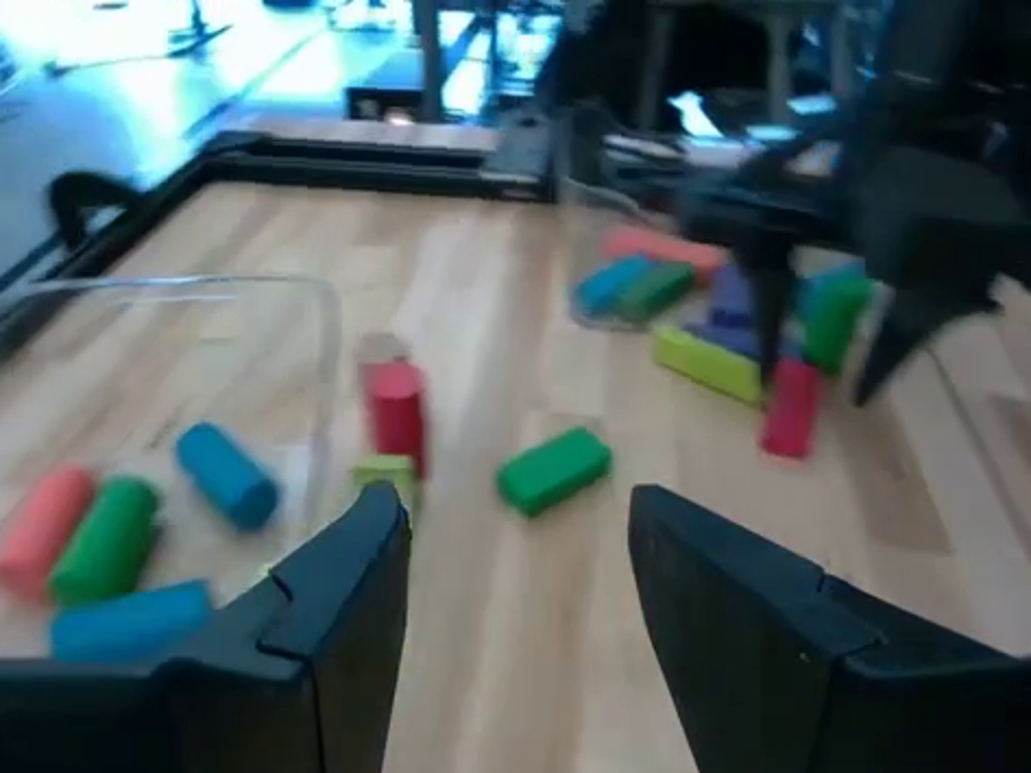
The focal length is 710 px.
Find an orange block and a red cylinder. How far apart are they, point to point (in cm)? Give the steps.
Orange block: pixel (628, 240), depth ≈ 56.2 cm
Red cylinder: pixel (395, 401), depth ≈ 35.6 cm
Difference across the image ≈ 21.2 cm
Depth difference = 56.2 - 35.6 = 20.6 cm
Straight-line distance = sqrt(difference across the image^2 + depth difference^2) = sqrt(21.2^2 + 20.6^2) = 29.6 cm
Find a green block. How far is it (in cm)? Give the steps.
Pixel: (565, 464)
Opposite edges: (541, 445), (568, 497)
Apparent span = sqrt((568 - 541)^2 + (497 - 445)^2) = 59 px
True span ≈ 3.2 cm
Depth = focal length * true span / apparent span = 710 * 3.2 / 59 = 38.5 cm
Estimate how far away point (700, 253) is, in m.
0.539
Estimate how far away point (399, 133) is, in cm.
77.5
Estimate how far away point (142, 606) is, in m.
0.291
